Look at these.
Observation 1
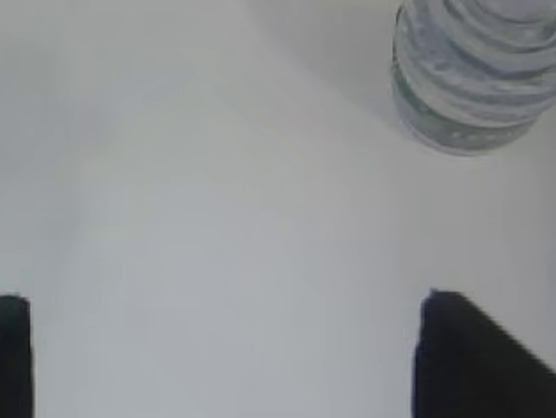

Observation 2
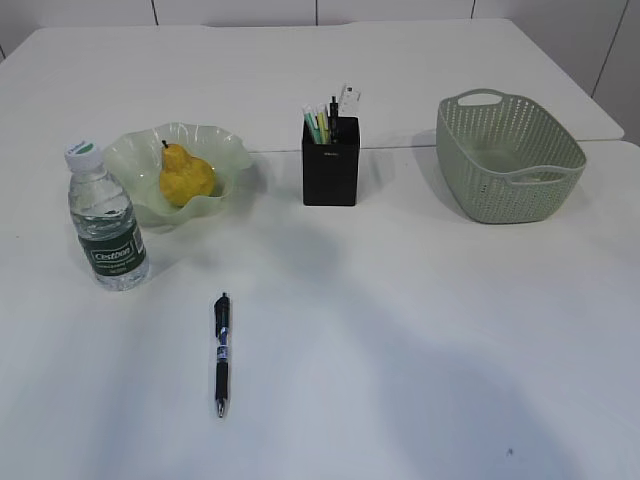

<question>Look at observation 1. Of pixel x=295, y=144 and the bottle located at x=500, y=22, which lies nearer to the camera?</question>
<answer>the bottle located at x=500, y=22</answer>
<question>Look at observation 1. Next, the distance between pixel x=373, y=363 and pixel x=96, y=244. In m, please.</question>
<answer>0.130 m</answer>
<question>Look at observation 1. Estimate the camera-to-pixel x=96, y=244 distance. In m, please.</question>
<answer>0.390 m</answer>
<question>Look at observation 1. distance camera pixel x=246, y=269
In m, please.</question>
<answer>0.381 m</answer>
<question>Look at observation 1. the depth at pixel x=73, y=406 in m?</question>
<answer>0.386 m</answer>
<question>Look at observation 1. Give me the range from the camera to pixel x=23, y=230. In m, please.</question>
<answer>0.395 m</answer>
